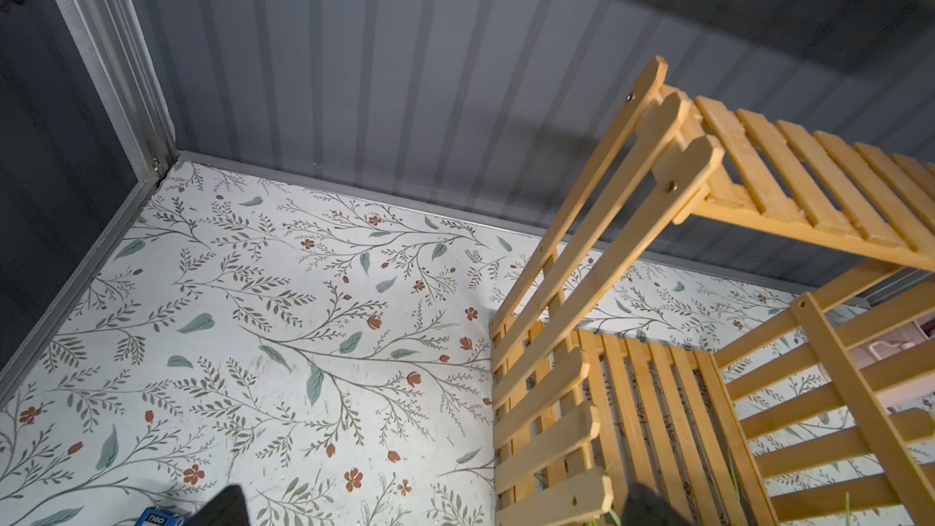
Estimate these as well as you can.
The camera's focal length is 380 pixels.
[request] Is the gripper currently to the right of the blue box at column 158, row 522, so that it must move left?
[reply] Yes.
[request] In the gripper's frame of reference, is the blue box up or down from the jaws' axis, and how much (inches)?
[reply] About 6.6 inches down.
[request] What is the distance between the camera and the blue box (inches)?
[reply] Roughly 10.3 inches.
